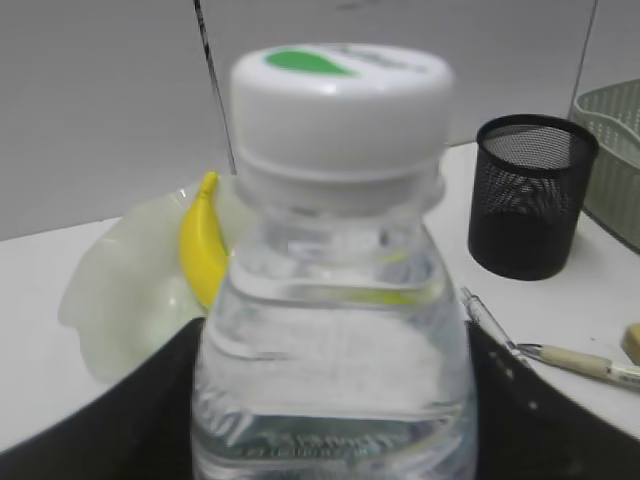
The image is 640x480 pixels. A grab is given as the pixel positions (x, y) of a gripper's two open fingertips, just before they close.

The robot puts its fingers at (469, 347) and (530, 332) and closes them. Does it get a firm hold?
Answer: Yes

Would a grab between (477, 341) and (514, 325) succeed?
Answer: Yes

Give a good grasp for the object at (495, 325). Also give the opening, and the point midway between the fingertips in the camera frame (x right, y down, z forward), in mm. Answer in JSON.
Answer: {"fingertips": [[451, 322], [514, 314]], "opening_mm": 45, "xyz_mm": [115, 68, 348]}

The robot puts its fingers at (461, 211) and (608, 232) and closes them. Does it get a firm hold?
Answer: No

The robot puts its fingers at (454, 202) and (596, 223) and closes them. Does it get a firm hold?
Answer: No

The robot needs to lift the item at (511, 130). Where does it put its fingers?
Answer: [[467, 165], [597, 183]]

